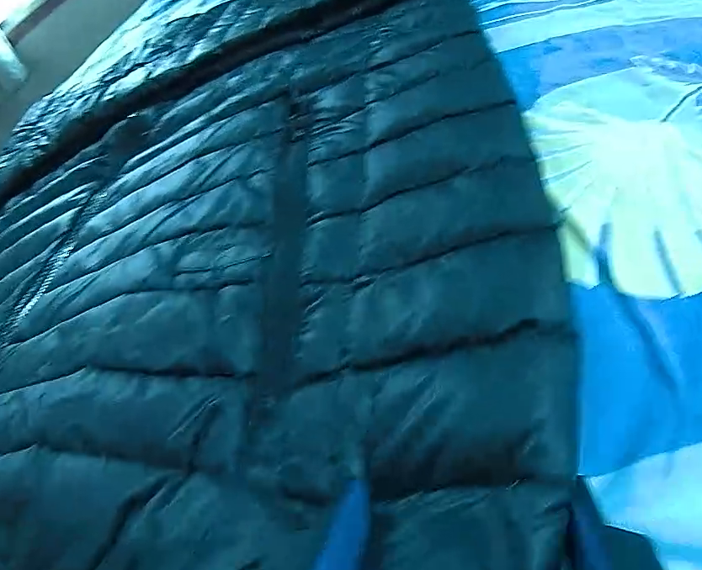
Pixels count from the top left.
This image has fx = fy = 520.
Question: Which is farther out, point x=643, y=409 or point x=334, y=213? Answer in JSON.
Answer: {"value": "point x=334, y=213"}

Question: Depth-wise, which is further back, point x=206, y=468 or point x=476, y=199? Answer in JSON.
Answer: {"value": "point x=476, y=199"}

Question: Distance from camera to point x=365, y=192 minus distance to point x=110, y=504: what is it, in mm? Answer in JSON.
Answer: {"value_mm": 49}

Question: Taking 89 mm as the threshold, is point x=440, y=250 beyond it from the camera? Answer in JSON.
Answer: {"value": true}

Question: I need the actual distance from point x=334, y=213 to point x=643, y=409, not the on-screen one. (Unit: mm) Answer in JSON.
Answer: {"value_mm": 121}

Question: How distant is point x=476, y=199 from point x=440, y=250, in mm? Answer in JSON.
Answer: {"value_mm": 23}

